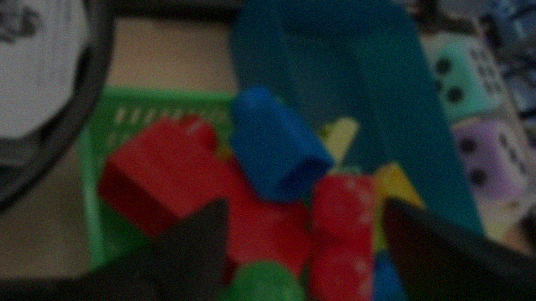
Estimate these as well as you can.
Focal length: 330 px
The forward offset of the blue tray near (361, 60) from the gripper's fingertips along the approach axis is 29 cm.
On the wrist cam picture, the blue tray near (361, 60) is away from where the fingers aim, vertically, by 3 cm up.
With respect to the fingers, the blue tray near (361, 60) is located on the right.
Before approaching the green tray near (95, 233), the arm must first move 8 cm left and 2 cm down.
